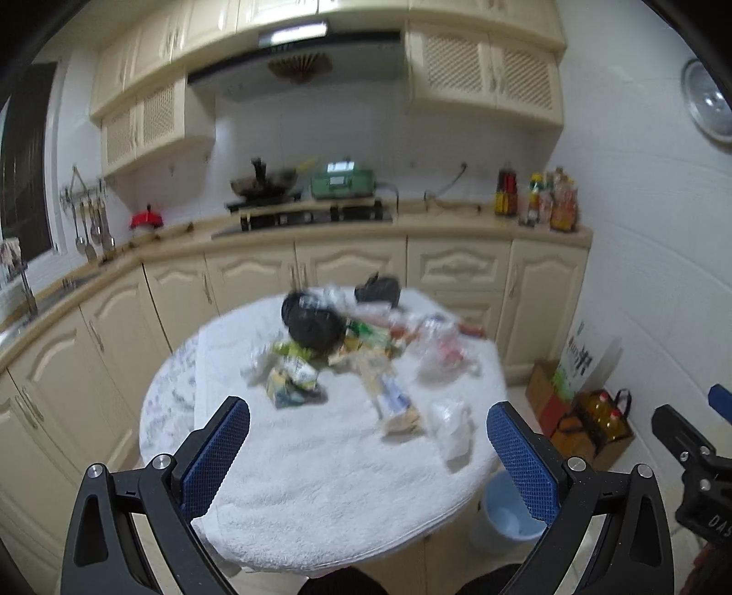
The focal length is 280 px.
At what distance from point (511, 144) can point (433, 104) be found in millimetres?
564

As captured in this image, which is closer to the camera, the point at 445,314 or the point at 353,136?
the point at 445,314

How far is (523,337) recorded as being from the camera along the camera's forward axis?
1110 millimetres

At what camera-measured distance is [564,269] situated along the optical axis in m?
0.944

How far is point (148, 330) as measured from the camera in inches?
41.81

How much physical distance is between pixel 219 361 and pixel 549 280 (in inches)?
45.40

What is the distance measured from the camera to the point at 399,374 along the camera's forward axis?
1.267 feet

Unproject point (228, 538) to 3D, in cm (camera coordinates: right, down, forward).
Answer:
(-12.4, 19.9, 17.9)

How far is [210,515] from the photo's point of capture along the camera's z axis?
19.9cm

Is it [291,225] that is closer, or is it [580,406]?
[580,406]

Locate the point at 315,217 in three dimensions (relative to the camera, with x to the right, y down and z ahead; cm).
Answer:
(-19.8, -41.0, 107.3)

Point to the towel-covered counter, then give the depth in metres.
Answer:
(320, 494), 0.235 metres

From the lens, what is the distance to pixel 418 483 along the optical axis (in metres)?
0.242

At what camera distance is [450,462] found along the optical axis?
258mm

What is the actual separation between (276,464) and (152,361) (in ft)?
4.105

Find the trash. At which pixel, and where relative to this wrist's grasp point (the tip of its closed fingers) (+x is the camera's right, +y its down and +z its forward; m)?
(358, 356), offset (-0.009, 0.013, 0.244)

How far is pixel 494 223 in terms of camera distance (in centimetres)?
100.2

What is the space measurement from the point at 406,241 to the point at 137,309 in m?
1.194

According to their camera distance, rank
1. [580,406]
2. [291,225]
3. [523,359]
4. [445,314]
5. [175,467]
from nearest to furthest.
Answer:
[175,467] → [445,314] → [580,406] → [291,225] → [523,359]
